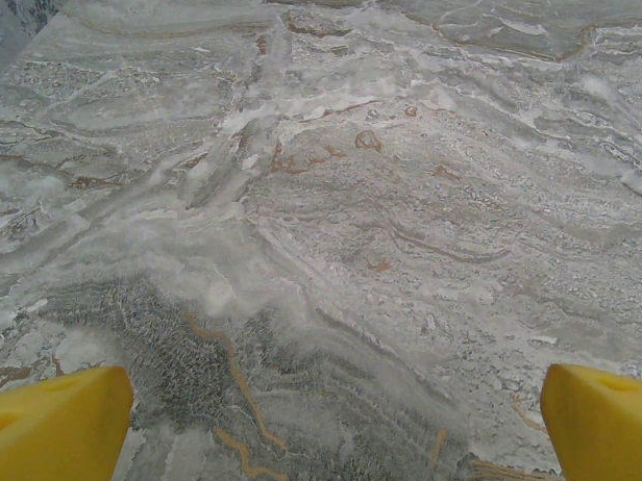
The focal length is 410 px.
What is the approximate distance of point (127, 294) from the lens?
0.545ft

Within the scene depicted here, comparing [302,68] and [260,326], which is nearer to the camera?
[260,326]

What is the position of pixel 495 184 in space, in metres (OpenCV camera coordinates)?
(0.083, -0.026, 0.191)

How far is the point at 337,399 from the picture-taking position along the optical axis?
0.140 m

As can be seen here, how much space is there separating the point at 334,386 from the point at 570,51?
254mm

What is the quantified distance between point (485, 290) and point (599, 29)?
0.742ft

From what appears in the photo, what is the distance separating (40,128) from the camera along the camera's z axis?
0.748 ft

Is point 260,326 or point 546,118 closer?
point 260,326

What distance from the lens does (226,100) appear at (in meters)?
0.236

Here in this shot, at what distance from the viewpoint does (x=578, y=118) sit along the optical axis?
216 millimetres

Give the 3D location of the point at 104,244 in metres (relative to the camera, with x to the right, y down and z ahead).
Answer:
(-0.096, 0.002, 0.181)

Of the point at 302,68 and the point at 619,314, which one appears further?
the point at 302,68

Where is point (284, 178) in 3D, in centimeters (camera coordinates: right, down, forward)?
(-1.8, -3.0, 19.9)

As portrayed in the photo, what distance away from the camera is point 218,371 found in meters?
0.147

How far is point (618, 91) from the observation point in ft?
0.747

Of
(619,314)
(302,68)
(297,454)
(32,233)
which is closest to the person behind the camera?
(297,454)

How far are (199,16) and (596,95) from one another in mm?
266

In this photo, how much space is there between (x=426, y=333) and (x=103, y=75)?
0.808 feet

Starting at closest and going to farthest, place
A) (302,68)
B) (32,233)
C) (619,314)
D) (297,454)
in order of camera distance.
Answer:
(297,454)
(619,314)
(32,233)
(302,68)

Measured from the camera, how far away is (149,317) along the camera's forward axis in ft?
0.526

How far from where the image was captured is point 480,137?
0.210m

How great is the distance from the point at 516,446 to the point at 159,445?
0.115m

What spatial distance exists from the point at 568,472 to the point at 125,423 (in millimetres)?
98
